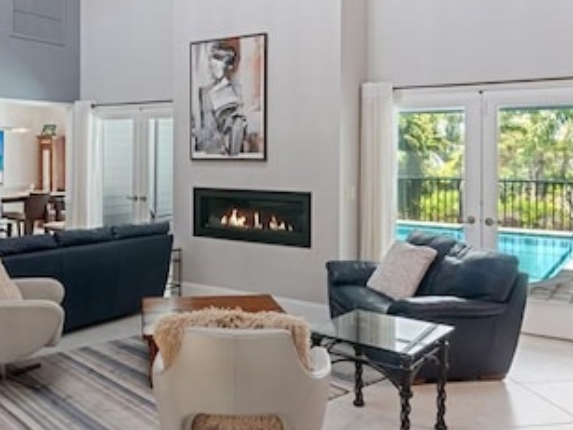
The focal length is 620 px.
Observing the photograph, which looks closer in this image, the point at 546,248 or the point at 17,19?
the point at 546,248

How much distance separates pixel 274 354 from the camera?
2.38 m

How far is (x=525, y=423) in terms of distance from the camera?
378cm

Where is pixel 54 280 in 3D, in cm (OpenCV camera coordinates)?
(-181, 50, 470)

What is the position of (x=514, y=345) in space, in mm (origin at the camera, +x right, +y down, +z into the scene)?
(1514, 865, 4458)

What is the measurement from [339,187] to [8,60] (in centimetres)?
461

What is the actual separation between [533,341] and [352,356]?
2633 mm

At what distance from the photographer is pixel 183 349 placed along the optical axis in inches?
94.3

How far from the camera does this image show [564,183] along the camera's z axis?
18.0 feet

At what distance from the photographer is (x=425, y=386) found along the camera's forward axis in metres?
4.31

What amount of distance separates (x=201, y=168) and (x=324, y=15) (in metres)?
2.06

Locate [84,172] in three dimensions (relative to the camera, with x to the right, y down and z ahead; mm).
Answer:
(-2745, -584, 8137)

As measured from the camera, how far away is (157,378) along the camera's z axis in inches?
97.5

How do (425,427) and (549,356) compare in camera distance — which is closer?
(425,427)

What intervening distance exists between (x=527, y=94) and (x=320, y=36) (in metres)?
1.86

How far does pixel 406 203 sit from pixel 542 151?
4.21 feet

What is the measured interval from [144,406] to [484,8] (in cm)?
436

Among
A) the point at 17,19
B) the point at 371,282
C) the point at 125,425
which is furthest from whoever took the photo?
the point at 17,19

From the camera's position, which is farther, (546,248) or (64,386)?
(546,248)

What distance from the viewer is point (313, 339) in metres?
3.53

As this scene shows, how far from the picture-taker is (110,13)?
26.2 ft

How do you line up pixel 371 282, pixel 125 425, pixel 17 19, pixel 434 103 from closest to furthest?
pixel 125 425, pixel 371 282, pixel 434 103, pixel 17 19

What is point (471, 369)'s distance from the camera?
172 inches
